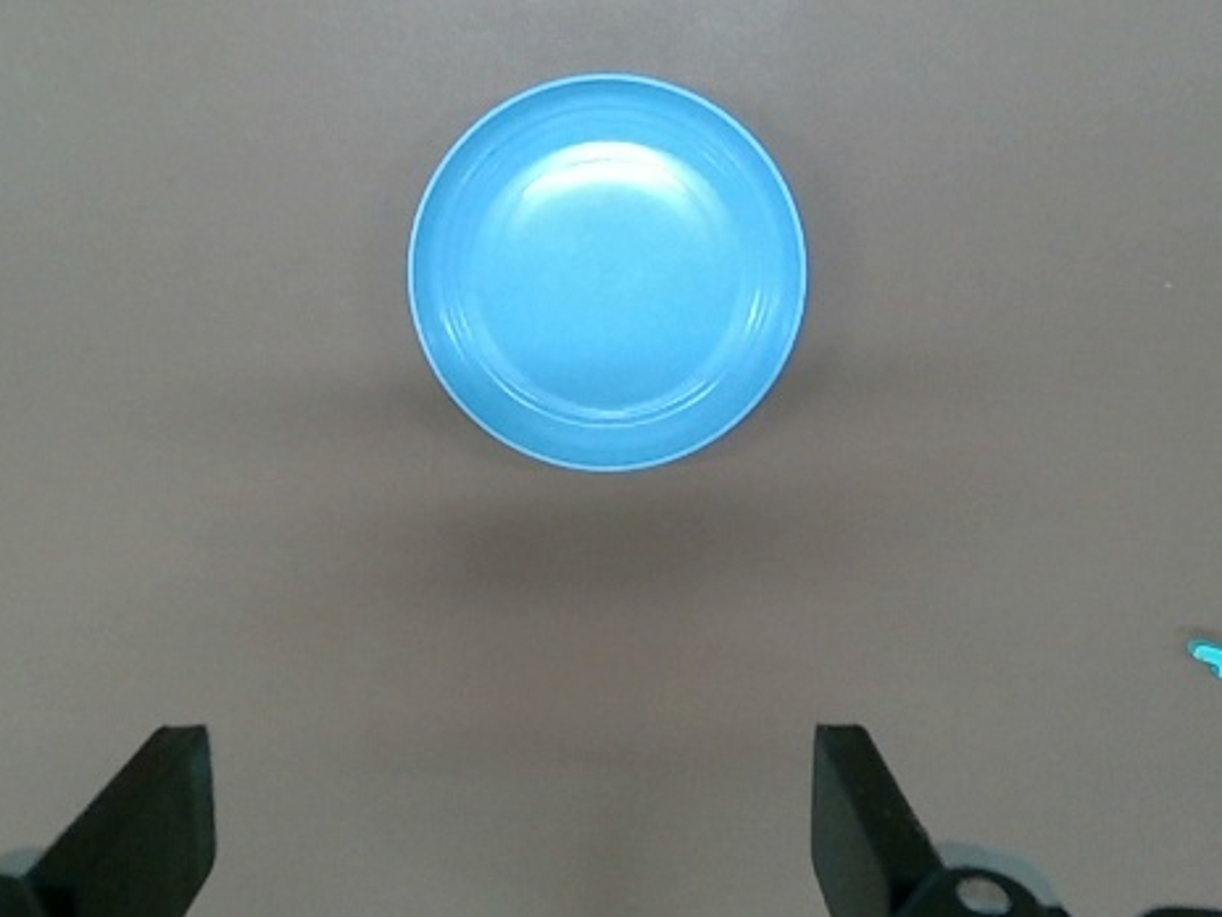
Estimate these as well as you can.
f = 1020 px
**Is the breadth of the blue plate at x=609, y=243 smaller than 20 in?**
yes

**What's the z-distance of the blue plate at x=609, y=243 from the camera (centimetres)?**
The camera sees the blue plate at x=609, y=243 at a depth of 52.3 cm.

